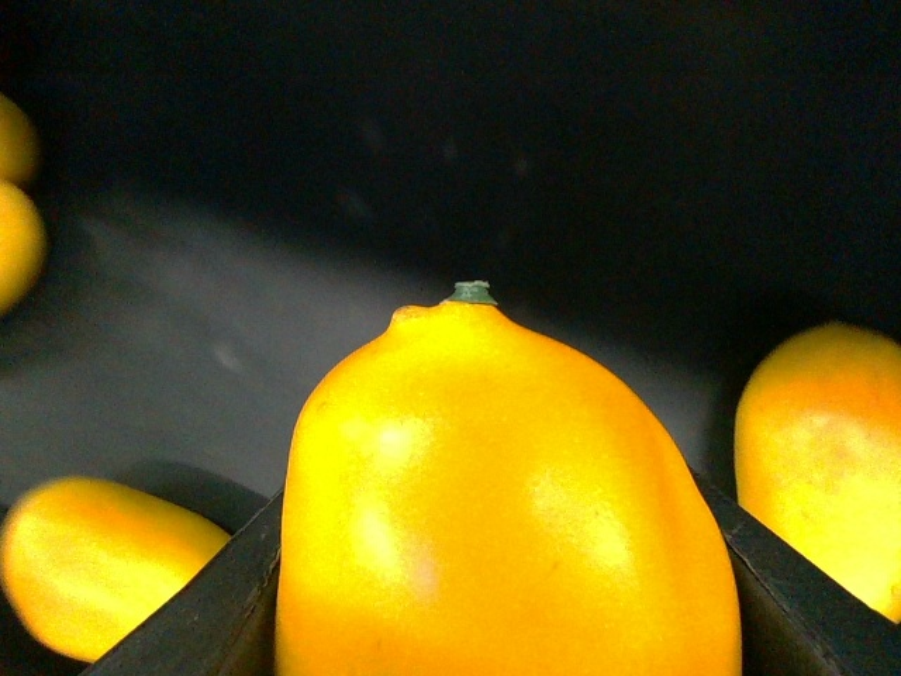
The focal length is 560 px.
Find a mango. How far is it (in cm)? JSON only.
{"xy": [506, 493], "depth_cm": 6.3}
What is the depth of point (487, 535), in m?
0.062
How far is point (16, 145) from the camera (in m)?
0.291
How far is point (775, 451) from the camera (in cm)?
19.0
